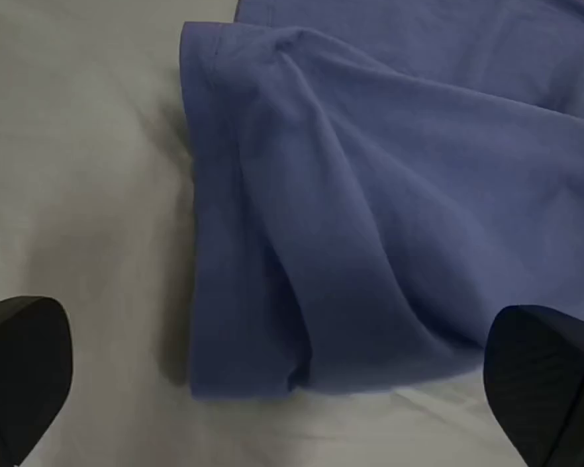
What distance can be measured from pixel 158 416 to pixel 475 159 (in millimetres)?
178

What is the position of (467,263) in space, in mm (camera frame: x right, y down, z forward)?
(72, 16, 147)

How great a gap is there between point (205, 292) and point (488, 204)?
5.15 inches

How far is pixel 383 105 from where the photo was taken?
169 millimetres

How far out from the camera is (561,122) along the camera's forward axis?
0.598 feet

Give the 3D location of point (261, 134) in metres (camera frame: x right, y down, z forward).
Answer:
(-0.012, -0.040, 0.149)

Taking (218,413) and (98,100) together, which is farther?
(98,100)

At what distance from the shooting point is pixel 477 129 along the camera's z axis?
0.572 ft

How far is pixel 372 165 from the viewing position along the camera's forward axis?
155mm

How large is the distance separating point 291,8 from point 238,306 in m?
0.166

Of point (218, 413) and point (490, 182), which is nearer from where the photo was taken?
point (218, 413)

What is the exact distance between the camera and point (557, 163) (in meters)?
0.179

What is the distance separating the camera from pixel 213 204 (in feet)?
0.473

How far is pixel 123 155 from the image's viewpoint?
0.481 feet

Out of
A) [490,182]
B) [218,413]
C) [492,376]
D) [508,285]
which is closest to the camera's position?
[492,376]

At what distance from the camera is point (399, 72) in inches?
7.29

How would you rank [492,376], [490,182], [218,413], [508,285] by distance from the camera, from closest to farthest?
[492,376] < [218,413] < [508,285] < [490,182]

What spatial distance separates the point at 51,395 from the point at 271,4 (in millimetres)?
211

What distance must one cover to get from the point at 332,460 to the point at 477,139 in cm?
16.0

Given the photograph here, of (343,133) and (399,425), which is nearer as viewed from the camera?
(399,425)

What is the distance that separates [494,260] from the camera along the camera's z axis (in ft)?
0.497

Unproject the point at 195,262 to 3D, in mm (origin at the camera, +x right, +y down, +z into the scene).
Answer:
(-35, 12, 137)

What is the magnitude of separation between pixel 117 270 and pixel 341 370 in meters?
0.090
